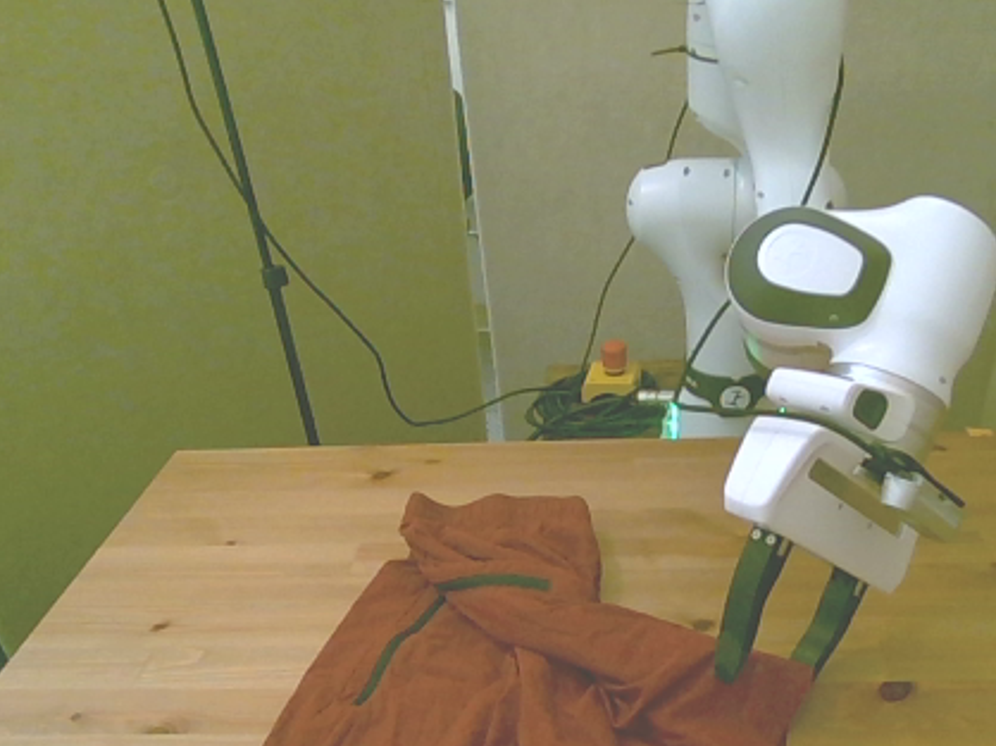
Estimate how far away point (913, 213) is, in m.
0.620
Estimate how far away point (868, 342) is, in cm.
61.4
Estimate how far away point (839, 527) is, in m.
0.618
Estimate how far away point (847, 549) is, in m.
0.631
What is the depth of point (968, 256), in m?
0.604
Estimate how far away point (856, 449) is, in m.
0.588
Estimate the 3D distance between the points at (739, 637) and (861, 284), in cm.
24.2
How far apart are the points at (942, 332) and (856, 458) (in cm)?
10.0
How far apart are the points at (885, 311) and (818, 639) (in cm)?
23.2
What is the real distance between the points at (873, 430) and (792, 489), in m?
0.067
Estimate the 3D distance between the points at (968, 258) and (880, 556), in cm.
20.9
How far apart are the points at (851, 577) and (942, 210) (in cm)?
25.4
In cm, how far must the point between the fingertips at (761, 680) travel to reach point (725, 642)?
5.2
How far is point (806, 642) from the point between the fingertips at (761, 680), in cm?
5.4
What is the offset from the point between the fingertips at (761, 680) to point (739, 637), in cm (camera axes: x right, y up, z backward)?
-2.1, 3.5, 3.9
